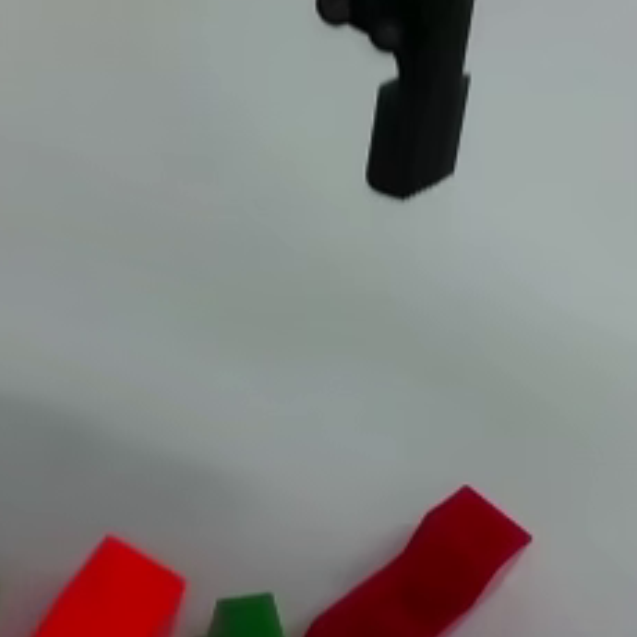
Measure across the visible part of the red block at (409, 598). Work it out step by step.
True size ≈ 1.4 cm
Endpoints: (382, 570), (442, 632)
Apparent size = √((442 - 382)² + (632 - 570)²) = 86 px
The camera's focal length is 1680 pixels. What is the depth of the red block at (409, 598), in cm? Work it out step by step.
Depth = focal length × true size / apparent size = 1680 × 1.4 / 86 = 27.3 cm
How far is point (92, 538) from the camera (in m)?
0.291
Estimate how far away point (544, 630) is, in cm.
29.4
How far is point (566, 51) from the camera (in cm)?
40.1
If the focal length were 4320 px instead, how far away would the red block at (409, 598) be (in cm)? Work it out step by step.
Depth = focal length × true size / apparent size = 4320 × 1.4 / 86 = 70.3 cm
